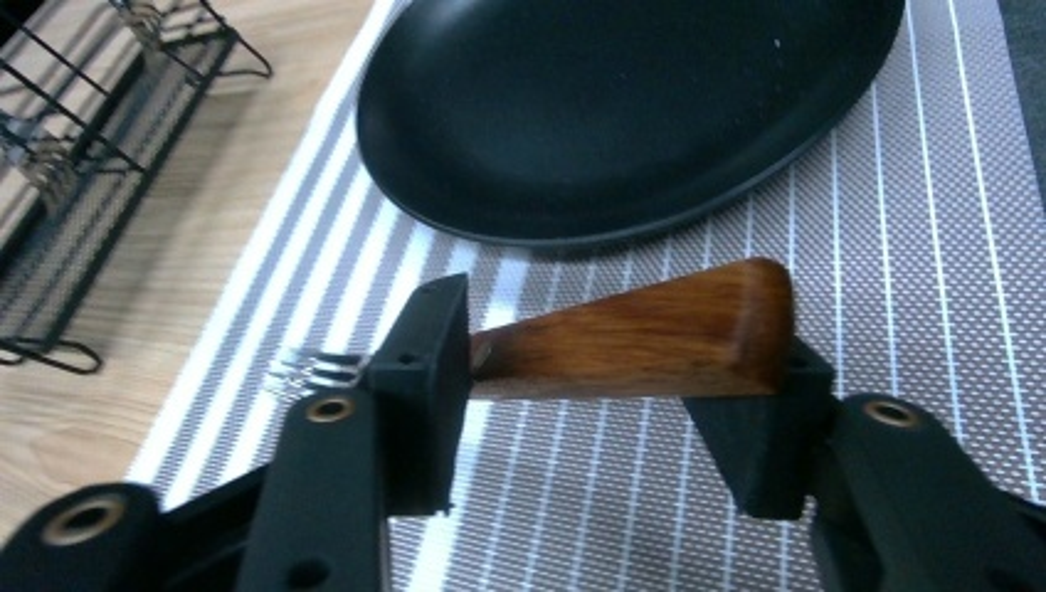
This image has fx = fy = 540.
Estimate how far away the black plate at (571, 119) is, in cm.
20.7
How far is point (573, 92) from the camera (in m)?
0.228
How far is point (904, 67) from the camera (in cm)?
18.8
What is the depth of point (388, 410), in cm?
7.6
